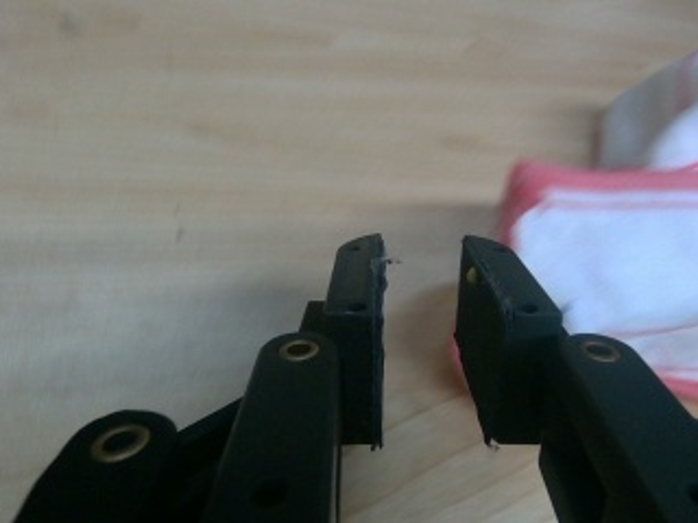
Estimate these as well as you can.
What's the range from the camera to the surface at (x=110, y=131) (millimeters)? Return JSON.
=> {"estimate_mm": 152}
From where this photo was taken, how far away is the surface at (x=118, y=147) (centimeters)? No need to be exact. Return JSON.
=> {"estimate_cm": 15}
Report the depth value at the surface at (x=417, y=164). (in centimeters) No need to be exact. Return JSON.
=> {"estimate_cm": 17}
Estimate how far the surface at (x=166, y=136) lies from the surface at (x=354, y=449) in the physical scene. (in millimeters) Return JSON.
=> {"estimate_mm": 112}
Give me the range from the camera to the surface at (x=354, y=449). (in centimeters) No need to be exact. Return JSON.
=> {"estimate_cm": 12}
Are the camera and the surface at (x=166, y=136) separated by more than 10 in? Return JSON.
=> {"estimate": false}
